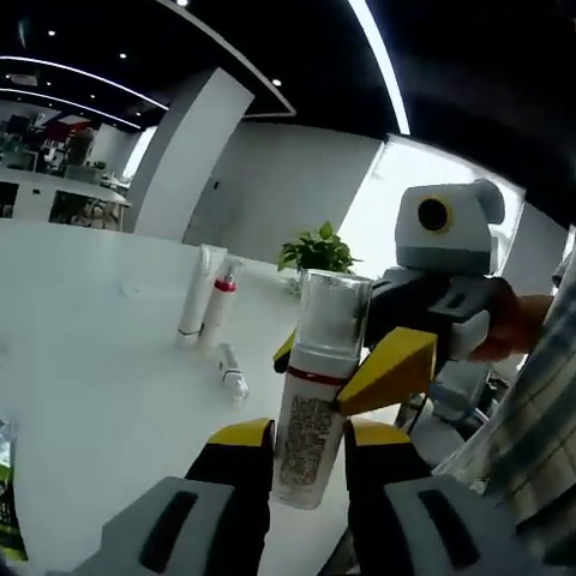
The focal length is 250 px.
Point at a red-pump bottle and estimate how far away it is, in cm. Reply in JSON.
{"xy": [221, 306], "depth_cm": 42.5}
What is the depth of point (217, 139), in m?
2.327
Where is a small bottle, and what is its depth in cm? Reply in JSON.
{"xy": [232, 370], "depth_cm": 36.7}
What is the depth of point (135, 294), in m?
0.475
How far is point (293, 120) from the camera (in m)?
2.826
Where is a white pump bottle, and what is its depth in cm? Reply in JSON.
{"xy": [312, 414], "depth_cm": 9.2}
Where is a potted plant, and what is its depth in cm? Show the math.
Location: (319, 251)
Edge pixels: (283, 245), (349, 248)
Size in pixels = sqrt((349 - 283)**2 + (248 - 245)**2) = 66 px
True size ~ 32.5 cm
Distance from the camera = focal length * true size / size in pixels = 250 * 32.5 / 66 = 123.1 cm
